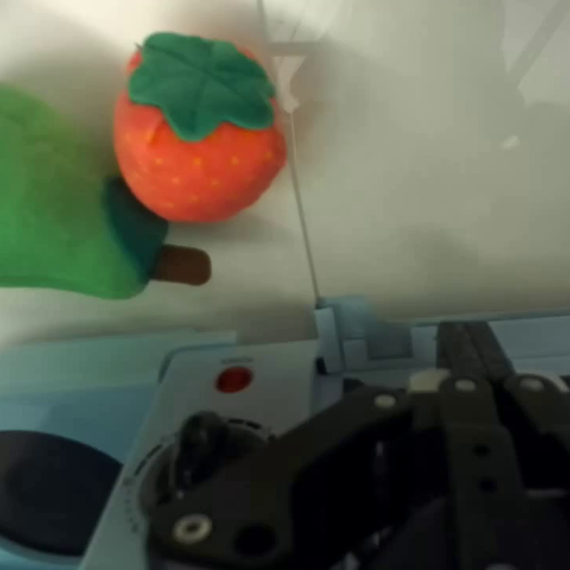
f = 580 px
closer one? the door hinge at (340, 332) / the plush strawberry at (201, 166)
the plush strawberry
